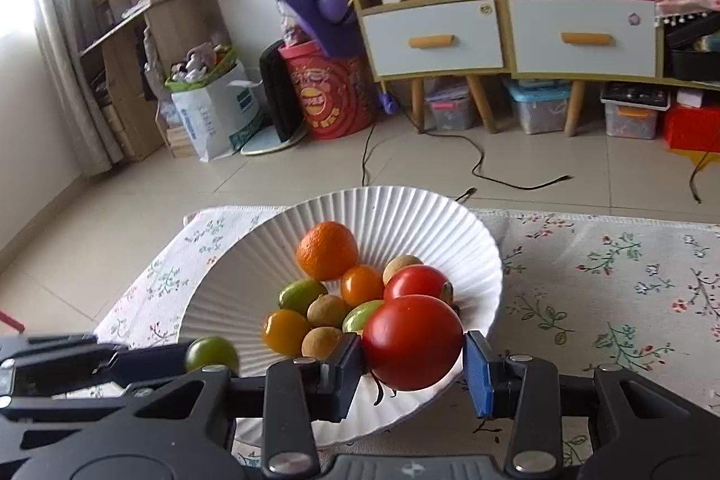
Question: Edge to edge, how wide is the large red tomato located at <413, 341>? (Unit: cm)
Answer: 3 centimeters

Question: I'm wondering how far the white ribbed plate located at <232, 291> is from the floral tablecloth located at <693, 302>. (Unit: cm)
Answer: 31 centimeters

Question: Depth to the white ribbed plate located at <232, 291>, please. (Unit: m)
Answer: 0.28 meters

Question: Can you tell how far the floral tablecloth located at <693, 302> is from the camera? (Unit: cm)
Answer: 22 centimeters

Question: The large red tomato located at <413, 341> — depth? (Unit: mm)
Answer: 134 millimeters

